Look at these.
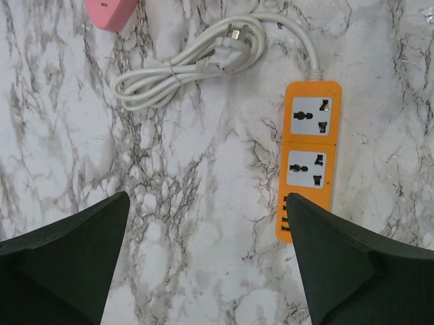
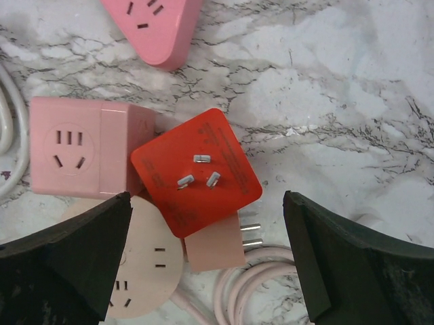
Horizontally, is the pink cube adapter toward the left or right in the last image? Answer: Left.
